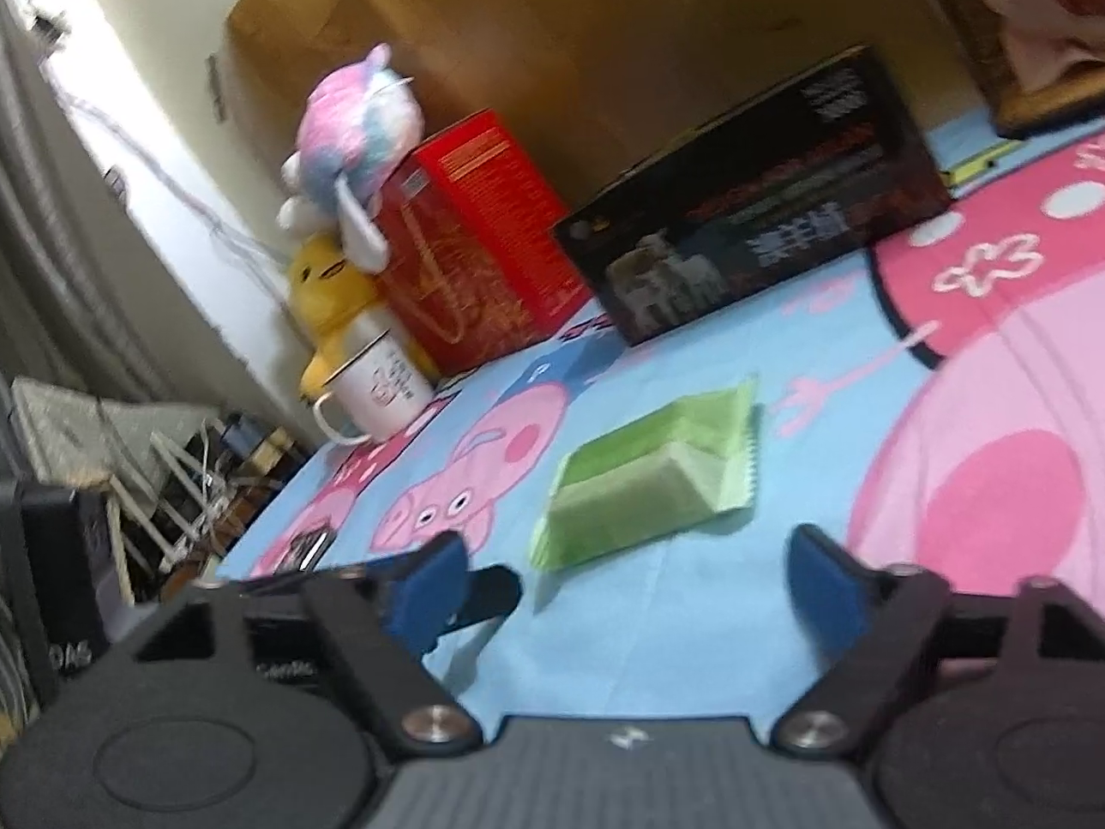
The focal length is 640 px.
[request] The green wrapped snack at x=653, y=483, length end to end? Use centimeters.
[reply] Roughly 7.5 centimetres.
